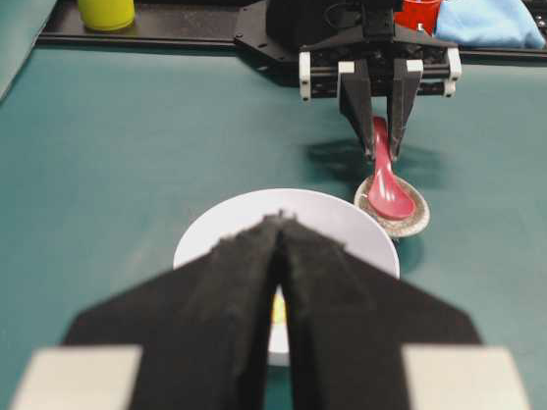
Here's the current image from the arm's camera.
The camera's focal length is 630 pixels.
Looking through the camera, the red cup located at (424,5) is about 0.77 metres away.
Depth-wise, of the yellow cup located at (104,1) and the spot at (366,42), the nearer is the spot at (366,42).
The difference in camera distance, the spot at (205,60) minus the spot at (349,119), is 0.24 metres.
Measured point to point, the yellow cup located at (104,1) and the blue cloth located at (489,15) are 0.50 metres apart.
In terms of distance to the camera, between the blue cloth located at (489,15) and the spot at (52,126) the larger belongs to the blue cloth located at (489,15).
